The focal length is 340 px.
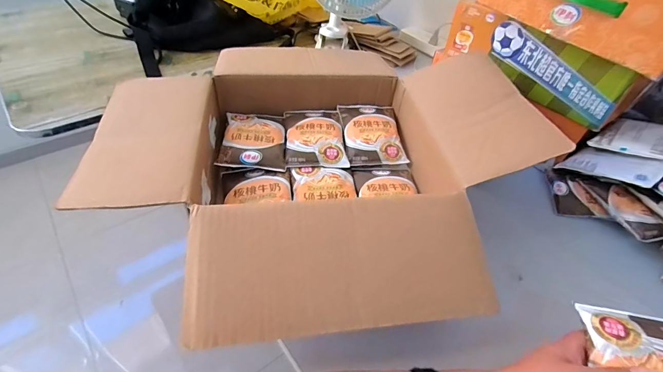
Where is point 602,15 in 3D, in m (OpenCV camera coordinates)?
(0.342, -0.215, 0.429)

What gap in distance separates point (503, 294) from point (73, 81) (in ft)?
2.823

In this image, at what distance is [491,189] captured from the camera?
552 mm

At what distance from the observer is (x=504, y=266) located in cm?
45.8

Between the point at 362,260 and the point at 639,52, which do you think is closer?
the point at 362,260

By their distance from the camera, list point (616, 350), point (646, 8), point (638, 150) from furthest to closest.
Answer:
point (638, 150)
point (646, 8)
point (616, 350)

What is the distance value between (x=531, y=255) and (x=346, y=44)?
650 millimetres

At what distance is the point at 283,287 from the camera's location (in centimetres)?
32.0

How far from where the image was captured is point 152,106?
1.476 feet

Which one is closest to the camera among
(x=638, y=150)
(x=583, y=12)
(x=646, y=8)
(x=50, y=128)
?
(x=646, y=8)

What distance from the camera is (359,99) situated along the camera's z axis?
0.594 meters

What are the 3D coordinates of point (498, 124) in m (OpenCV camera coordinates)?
(0.211, -0.078, 0.430)

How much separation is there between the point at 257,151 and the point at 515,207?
0.409 metres

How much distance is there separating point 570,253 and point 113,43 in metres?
1.032

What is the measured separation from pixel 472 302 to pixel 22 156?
200.0 cm

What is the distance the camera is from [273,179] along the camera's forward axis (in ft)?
1.600

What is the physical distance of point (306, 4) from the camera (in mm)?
937

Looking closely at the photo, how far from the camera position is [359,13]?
784 millimetres

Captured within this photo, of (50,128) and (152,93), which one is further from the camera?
(50,128)

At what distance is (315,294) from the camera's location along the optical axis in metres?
0.322

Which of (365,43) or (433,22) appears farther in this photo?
(433,22)

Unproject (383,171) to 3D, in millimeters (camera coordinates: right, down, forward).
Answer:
(82, -22, 534)

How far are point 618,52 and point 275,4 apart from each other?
0.729 m
